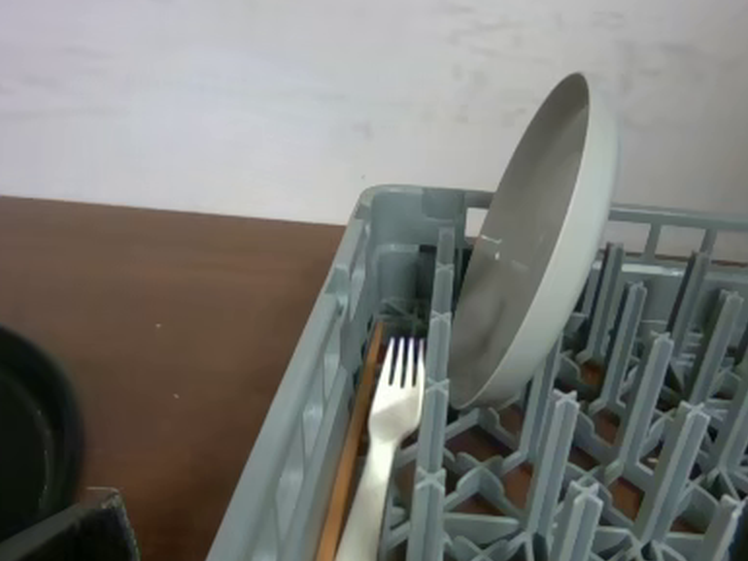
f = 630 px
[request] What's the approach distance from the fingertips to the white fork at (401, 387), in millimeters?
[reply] Around 195 mm
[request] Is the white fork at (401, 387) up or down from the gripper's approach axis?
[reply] Down
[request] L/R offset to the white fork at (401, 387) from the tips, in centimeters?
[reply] Left by 1.6 cm
